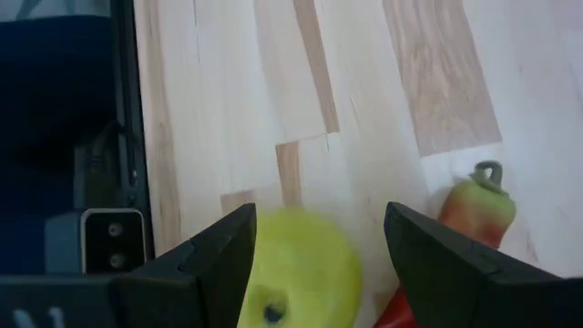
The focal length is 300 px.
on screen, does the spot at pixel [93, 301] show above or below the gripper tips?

below

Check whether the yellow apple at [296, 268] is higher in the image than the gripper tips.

no

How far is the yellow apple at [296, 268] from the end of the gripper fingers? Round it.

8 cm

